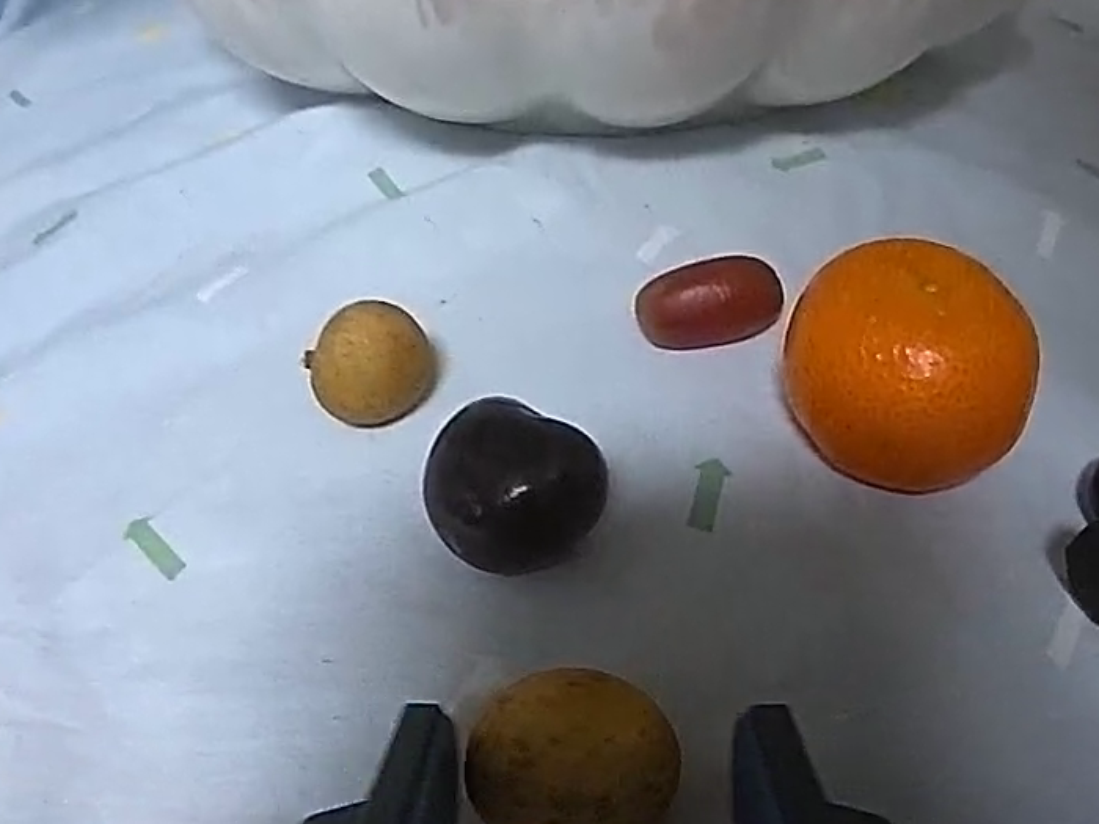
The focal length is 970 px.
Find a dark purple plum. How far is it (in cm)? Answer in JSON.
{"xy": [512, 482], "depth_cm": 14.3}
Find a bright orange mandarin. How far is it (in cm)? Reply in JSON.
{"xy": [912, 364], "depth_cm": 14.5}
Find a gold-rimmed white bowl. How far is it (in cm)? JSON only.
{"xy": [606, 47], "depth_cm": 18.2}
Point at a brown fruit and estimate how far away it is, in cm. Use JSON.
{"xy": [572, 780], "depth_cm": 11.4}
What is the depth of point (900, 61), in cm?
20.5
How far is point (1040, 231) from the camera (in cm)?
21.0
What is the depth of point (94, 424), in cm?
17.6
